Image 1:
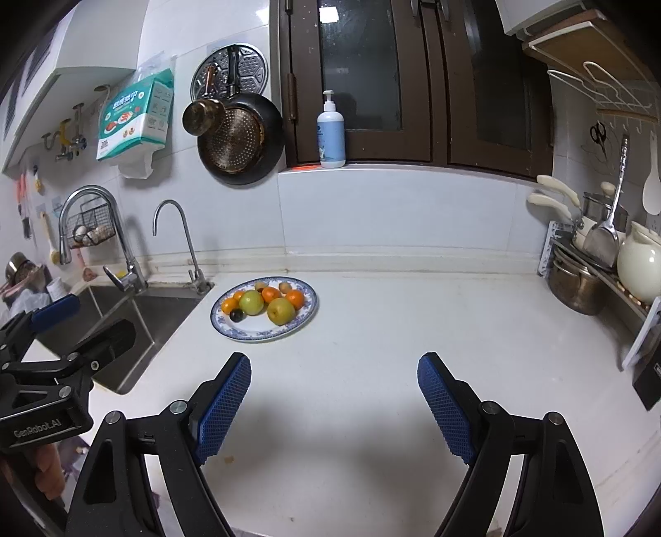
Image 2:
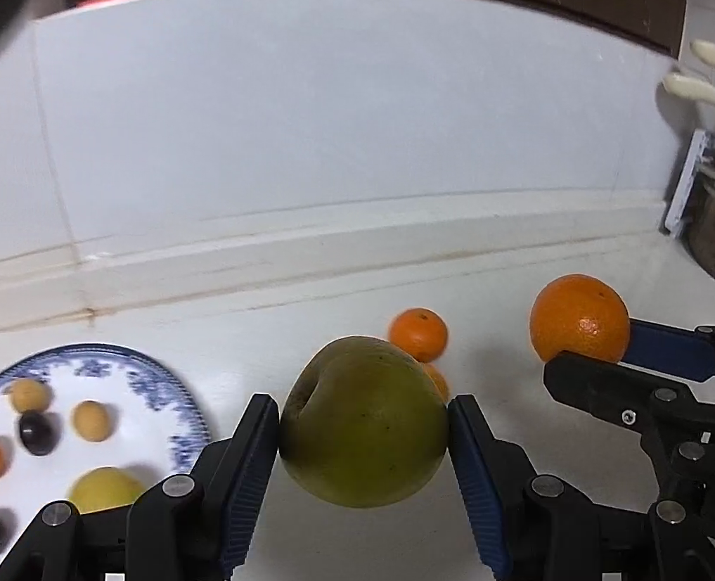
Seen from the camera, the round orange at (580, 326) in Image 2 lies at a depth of 14.3 cm.
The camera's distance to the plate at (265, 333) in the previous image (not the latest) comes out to 42.4 cm.
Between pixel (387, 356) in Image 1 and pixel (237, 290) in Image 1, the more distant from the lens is pixel (237, 290) in Image 1.
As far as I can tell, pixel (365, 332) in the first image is 42.9 cm from the camera.
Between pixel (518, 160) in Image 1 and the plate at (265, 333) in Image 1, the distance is 74.9 cm.
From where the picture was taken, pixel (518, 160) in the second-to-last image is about 49.3 cm away.
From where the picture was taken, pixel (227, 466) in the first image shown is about 21.9 cm away.
